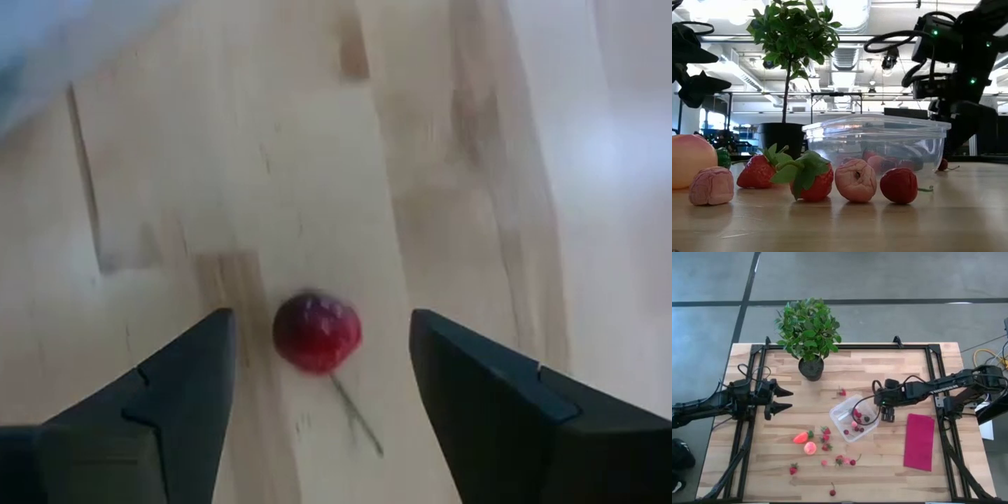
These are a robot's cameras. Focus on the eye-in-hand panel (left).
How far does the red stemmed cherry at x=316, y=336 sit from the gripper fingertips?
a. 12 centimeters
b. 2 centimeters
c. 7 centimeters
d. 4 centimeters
b
